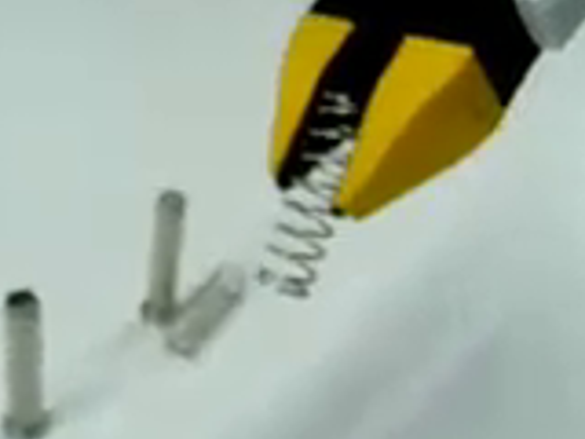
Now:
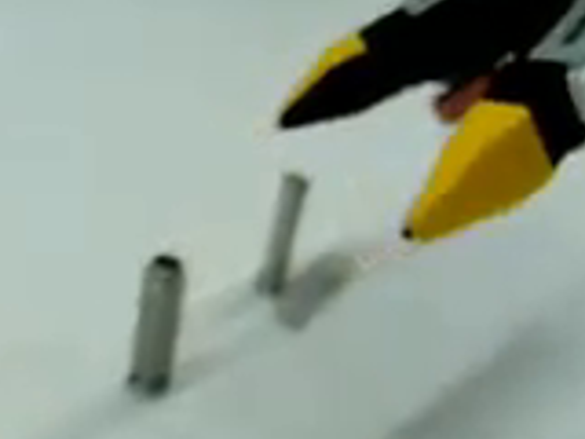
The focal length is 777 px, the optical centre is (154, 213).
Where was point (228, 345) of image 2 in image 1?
[110, 379]
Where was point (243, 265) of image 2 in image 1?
[131, 293]
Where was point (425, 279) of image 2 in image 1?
[324, 286]
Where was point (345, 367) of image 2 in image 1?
[241, 389]
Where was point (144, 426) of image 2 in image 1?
out of view
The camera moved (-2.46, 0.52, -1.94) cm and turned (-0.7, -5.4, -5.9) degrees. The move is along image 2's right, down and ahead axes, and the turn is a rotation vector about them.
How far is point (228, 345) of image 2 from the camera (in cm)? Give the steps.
Match in image 1: (110, 379)
Lens distortion: small
Corrected for the turn = (110, 379) rotated by (0.7, 5.4, 5.9) degrees = (167, 367)
Parallax in x = 167 − 228 = -61 px
Pixels from centre = 167 − 154 = 13 px
Depth = (focal length × move right − pixels from centre × move ahead) ÷ parallax = (777 × (-2.46) − 13 × (-1.94)) ÷ (-61) = (-1911.42 − (-25.22)) ÷ (-61) = -1886.2 ÷ (-61) = 30.9 cm
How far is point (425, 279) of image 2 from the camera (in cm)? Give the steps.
Match in image 1: (324, 286)
Lens distortion: too large to triangulate
Estimated depth ≈ 36.6 cm
